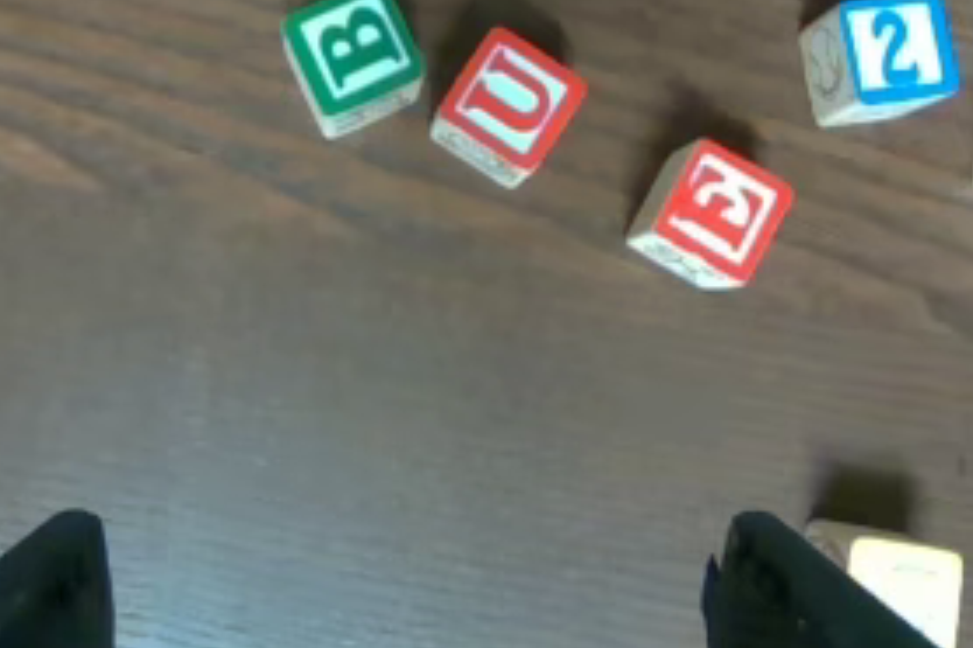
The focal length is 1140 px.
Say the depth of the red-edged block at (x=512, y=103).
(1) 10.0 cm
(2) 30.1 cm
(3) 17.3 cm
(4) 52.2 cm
(2)
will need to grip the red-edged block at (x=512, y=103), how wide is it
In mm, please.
30 mm.
